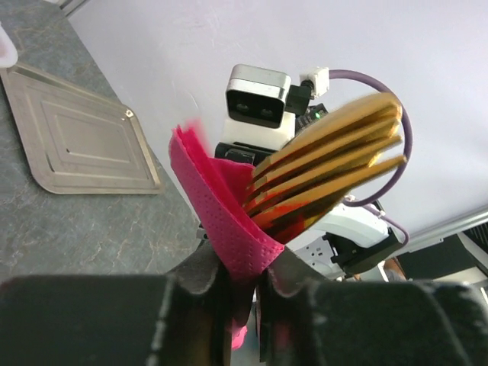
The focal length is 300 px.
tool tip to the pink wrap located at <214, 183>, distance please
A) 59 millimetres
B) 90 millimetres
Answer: A
